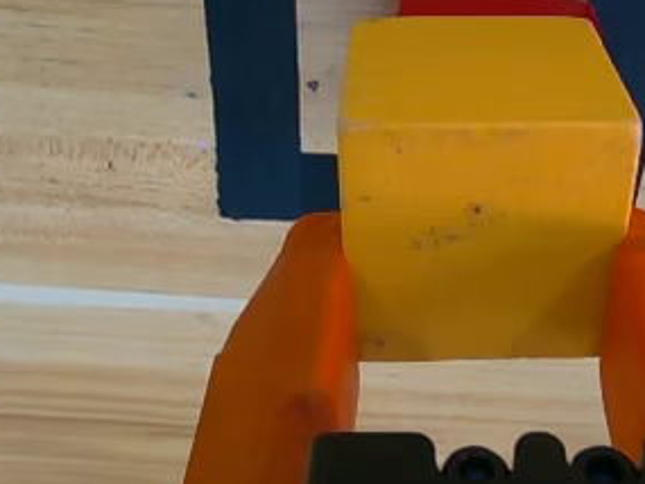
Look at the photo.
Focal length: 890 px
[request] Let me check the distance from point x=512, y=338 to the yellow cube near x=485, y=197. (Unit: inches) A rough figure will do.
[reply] 1 inch
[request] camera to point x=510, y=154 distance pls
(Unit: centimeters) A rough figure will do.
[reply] 12 centimeters
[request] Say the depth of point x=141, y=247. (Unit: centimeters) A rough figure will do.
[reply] 24 centimeters
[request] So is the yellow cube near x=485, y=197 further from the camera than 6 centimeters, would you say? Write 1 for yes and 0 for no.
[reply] 1
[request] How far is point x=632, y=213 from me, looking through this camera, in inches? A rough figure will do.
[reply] 5 inches
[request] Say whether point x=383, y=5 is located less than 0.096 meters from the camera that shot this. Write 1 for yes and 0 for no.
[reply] 0
